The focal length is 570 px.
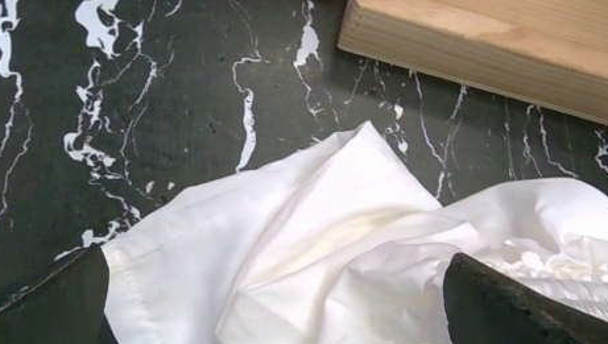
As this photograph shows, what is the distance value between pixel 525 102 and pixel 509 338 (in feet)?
0.94

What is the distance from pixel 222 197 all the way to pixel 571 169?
0.22 meters

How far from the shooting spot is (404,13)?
306mm

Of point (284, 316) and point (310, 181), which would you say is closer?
point (284, 316)

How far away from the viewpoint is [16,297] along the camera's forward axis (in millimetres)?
104

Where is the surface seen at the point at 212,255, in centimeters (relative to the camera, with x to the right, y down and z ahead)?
(-4.9, 4.4, 30.1)

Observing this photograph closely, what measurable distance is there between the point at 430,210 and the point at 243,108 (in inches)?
4.79

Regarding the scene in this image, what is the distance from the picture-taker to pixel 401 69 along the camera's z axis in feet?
1.17

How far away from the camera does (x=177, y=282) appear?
29.9 cm

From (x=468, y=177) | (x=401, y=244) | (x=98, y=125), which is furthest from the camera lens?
(x=468, y=177)

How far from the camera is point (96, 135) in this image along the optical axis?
0.32 meters

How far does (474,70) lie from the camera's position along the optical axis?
1.116 ft

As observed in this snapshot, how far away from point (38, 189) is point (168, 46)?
0.11m

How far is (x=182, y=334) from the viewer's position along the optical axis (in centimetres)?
29.5

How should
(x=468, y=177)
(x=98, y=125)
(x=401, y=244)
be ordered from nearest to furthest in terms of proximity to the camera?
(x=401, y=244)
(x=98, y=125)
(x=468, y=177)

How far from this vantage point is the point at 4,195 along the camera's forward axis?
1.002 ft

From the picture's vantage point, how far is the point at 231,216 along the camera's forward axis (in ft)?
1.00

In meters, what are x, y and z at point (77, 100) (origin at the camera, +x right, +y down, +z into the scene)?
(-0.130, -0.041, 0.323)

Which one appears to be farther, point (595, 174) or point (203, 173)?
point (595, 174)

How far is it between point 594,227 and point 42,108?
0.29 m

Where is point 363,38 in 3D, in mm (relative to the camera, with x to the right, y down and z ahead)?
(34, -76, 333)

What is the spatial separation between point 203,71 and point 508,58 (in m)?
0.17

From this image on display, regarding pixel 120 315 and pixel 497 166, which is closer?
pixel 120 315
